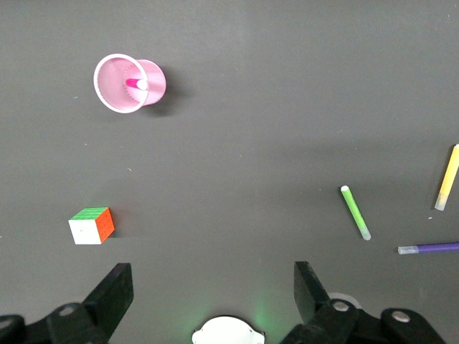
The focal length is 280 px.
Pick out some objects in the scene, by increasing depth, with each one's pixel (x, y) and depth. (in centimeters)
1. pink marker: [139, 84]; 49.7 cm
2. pink pen cup: [124, 84]; 51.7 cm
3. green marker: [346, 191]; 54.3 cm
4. purple marker: [445, 247]; 56.3 cm
5. rubik's cube: [91, 226]; 57.9 cm

